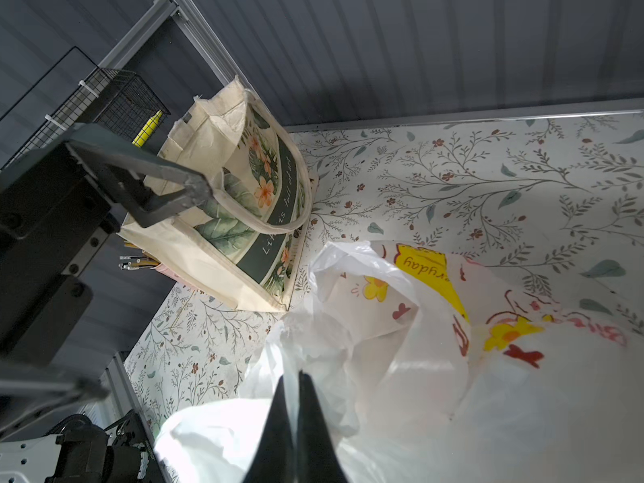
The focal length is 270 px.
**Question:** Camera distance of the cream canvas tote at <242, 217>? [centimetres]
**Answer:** 32.9

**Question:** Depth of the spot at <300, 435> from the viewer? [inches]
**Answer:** 2.8

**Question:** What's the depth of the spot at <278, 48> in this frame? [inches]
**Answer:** 23.3

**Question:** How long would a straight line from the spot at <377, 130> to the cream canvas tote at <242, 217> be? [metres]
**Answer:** 0.383

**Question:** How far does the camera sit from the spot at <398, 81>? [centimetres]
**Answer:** 52.9

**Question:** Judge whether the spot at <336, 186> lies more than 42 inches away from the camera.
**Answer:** Nope

